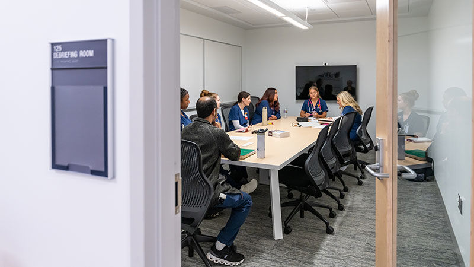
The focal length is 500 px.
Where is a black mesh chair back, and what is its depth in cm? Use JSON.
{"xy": [193, 187], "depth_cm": 436.9}
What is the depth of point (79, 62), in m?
2.88
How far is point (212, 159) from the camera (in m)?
4.59
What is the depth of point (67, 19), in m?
2.91
